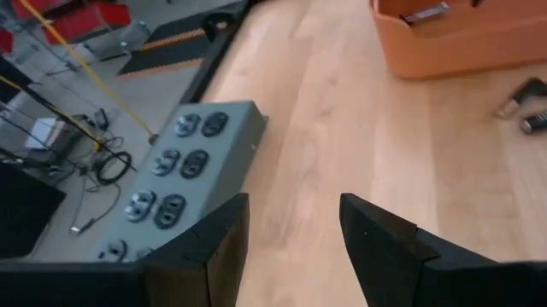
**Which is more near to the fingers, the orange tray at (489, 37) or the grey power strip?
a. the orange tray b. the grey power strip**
b. the grey power strip

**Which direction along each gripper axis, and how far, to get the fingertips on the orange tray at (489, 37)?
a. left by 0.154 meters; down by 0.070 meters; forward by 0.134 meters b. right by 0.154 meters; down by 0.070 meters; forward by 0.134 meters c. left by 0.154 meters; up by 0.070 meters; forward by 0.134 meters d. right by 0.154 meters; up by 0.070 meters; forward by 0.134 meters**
d. right by 0.154 meters; up by 0.070 meters; forward by 0.134 meters

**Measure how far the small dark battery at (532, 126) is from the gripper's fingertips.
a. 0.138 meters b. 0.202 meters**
b. 0.202 meters

